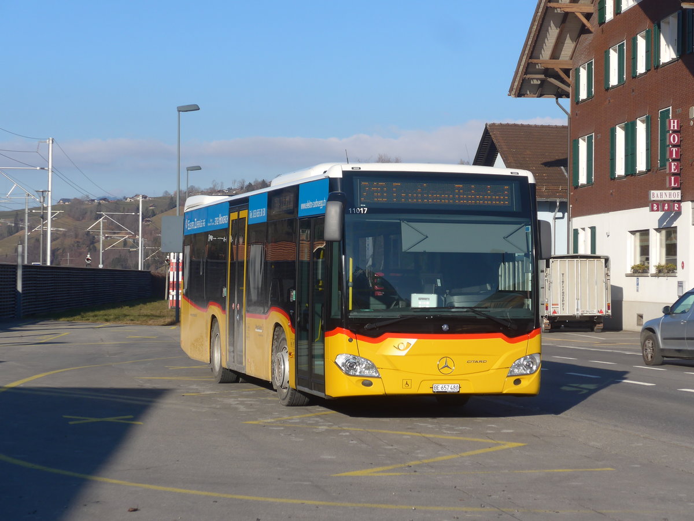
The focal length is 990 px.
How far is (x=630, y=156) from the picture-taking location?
37.4 m

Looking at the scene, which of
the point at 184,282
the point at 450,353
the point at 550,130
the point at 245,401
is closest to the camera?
the point at 450,353

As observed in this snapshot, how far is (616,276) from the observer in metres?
38.9

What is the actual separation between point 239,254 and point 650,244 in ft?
81.3

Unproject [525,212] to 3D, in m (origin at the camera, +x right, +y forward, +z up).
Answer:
(2.02, 11.13, 0.54)

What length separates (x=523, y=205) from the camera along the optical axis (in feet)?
36.6

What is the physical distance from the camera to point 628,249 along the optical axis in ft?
125

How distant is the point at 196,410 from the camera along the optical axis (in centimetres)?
1242

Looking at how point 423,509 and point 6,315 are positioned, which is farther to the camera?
point 6,315

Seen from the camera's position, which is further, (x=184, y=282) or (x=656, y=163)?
(x=656, y=163)

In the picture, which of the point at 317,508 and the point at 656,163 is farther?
the point at 656,163

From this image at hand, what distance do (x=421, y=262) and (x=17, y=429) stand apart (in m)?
4.71

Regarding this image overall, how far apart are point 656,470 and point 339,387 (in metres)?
3.51

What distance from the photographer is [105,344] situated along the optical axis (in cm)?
2625

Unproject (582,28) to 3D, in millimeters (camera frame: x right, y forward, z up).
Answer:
(10444, 43812, 10290)

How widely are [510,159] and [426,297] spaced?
43900mm

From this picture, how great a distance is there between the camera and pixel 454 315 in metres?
10.6

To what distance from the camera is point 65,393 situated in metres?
14.4

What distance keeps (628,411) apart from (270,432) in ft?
15.6

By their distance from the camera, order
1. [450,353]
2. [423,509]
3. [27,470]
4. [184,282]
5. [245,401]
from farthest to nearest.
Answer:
[184,282]
[245,401]
[450,353]
[27,470]
[423,509]

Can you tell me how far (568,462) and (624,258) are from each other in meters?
30.8

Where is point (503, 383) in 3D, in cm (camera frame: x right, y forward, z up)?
(171, 1080, -134)

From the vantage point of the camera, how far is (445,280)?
421 inches
